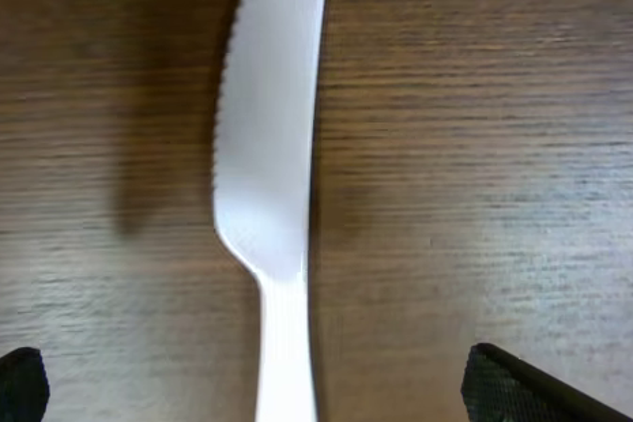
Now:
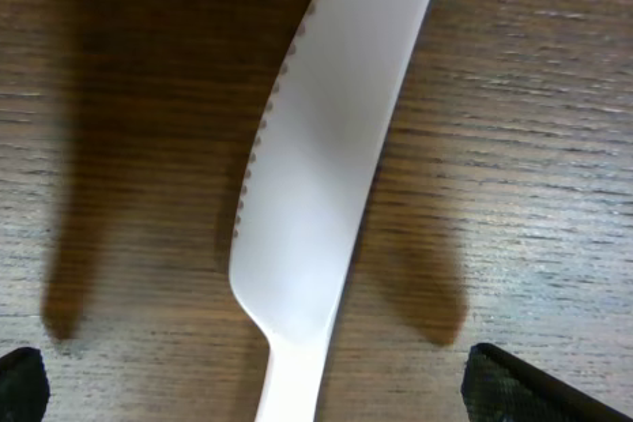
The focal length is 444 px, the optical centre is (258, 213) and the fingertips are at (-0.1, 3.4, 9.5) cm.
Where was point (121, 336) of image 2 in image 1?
[139, 291]
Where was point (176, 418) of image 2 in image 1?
[196, 366]
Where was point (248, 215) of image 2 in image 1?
[221, 169]
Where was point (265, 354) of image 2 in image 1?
[260, 298]
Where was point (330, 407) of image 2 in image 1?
[324, 344]
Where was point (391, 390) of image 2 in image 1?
[376, 320]
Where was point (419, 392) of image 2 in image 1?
[402, 321]
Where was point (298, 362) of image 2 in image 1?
[287, 304]
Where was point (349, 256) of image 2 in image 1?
[309, 199]
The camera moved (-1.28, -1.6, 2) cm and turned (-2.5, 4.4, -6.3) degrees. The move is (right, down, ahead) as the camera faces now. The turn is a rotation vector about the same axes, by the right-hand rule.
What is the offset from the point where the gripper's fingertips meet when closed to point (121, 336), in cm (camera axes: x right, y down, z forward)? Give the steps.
Same point in image 1: (139, 291)
Lens distortion: small
With the camera's turn undone = (139, 291) rotated by (2.5, -4.4, 6.3) degrees = (96, 257)
Parallax in y = 257 - 336 = -79 px
Pixels from centre = 257 - 213 = 44 px
Depth = (focal length * move down - pixels from centre * move ahead) / parallax = (444 * (-1.6) - 44 * 2) / (-79) = (-710.4 - 88) / (-79) = -798.4 / (-79) = 10.1 cm
Right of the camera = (x - centre x) * depth / focal length = (121 - 258) * 10.1 / 444 = -3.1 cm
Down from the camera = (y - centre y) * depth / focal length = (336 - 213) * 10.1 / 444 = 2.8 cm
Offset = (right, down, depth) - fingertips = (-3.1, 2.8, 10.1) - (-0.1, 3.4, 9.5) = (-3.0, -0.6, 0.6) cm
Between the fingers? maybe
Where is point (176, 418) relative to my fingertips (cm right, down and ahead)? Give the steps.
Same point in image 1: (196, 366)
Lens distortion: small
With the camera's turn undone = (196, 366) rotated by (2.5, -4.4, 6.3) degrees = (146, 337)
Parallax in y = 337 - 418 = -81 px
Pixels from centre = 337 - 213 = 124 px
Depth = (focal length * move down - pixels from centre * move ahead) / parallax = (444 * (-1.6) - 124 * 2) / (-81) = (-710.4 - 248) / (-81) = -958.4 / (-81) = 11.8 cm
Right of the camera = (x - centre x) * depth / focal length = (176 - 258) * 11.8 / 444 = -2.2 cm
Down from the camera = (y - centre y) * depth / focal length = (418 - 213) * 11.8 / 444 = 5.4 cm
Offset = (right, down, depth) - fingertips = (-2.2, 5.4, 11.8) - (-0.1, 3.4, 9.5) = (-2.1, 2.0, 2.3) cm
Between the fingers? no
